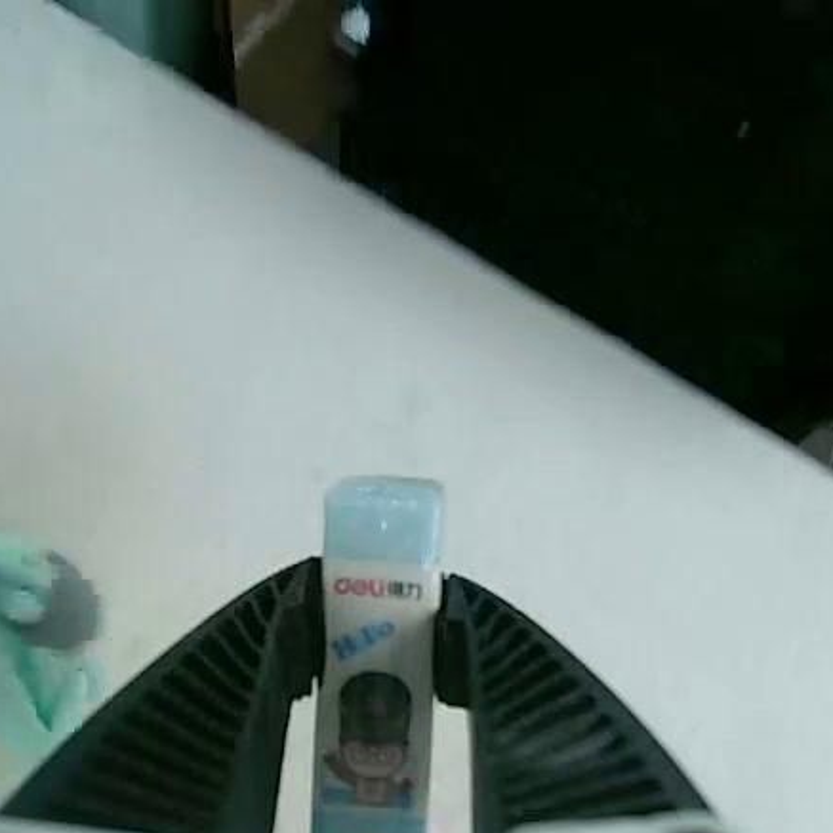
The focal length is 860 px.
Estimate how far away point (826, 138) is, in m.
0.445
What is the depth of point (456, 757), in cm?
33.7
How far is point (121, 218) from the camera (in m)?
0.403
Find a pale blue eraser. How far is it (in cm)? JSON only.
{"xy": [380, 658], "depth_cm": 12.7}
